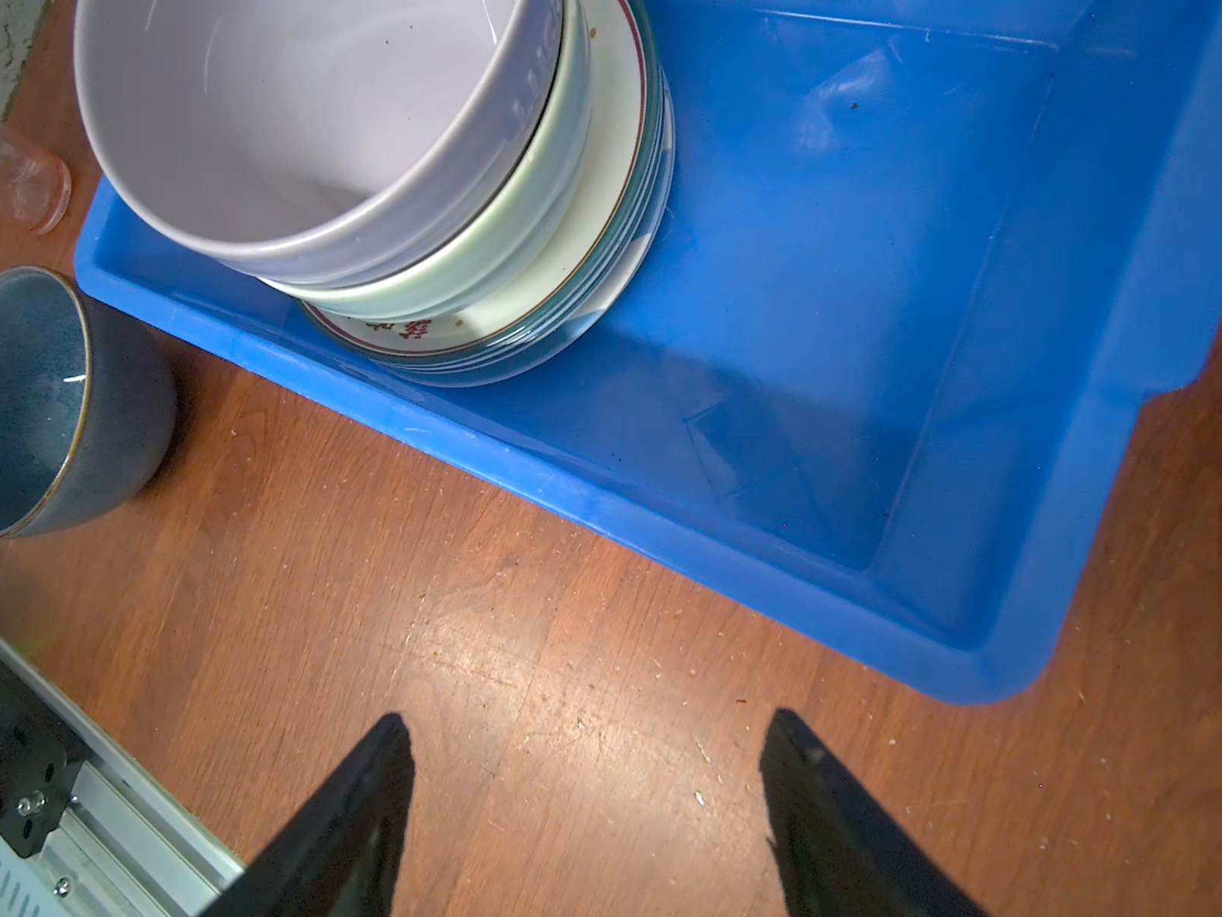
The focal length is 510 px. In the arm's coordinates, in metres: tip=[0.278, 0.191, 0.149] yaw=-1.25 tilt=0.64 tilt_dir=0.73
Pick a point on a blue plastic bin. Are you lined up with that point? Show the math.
Blue plastic bin: pixel (969, 192)
Where the gripper would land if lowered straight down: (672, 604)
Offset right in the image ≈ 0.125 m
Offset up in the image ≈ 0.158 m
Image right, in the arm's axes = (cos(yaw), sin(yaw)) = (cos(-1.25), sin(-1.25)) = (0.315, -0.949)
Image up, in the arm's axes = (-sin(yaw), cos(yaw)) = (0.949, 0.315)
Move = offset right * image right + offset up * image up = 0.125 * (0.315, -0.949) + 0.158 * (0.949, 0.315) = (0.189, -0.069) m
Goal = tip + move = (0.278, 0.191) + (0.189, -0.069) = (0.467, 0.122) m
Distance to move = sqrt(0.189^2 + (-0.069)^2) = 0.201 m
Lined up (within 0.02 m)? 0.201 >= 0.02, so no
